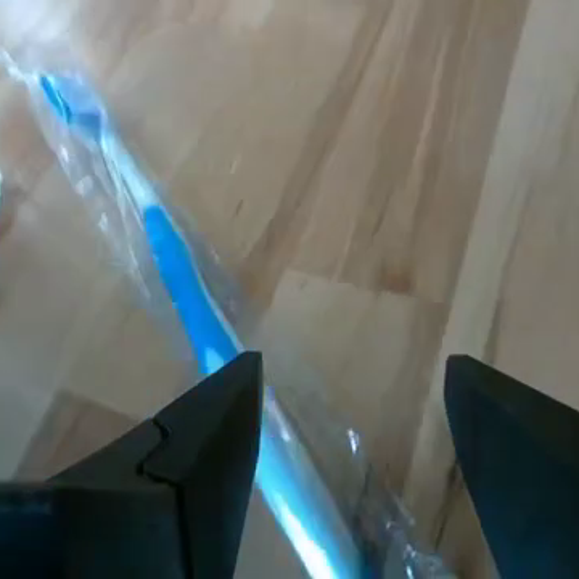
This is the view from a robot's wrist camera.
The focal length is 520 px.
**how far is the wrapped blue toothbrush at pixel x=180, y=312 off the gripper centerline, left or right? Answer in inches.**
Looks like 1.6 inches left.

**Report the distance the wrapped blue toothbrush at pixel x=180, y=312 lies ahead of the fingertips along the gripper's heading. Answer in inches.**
1.0 inches.

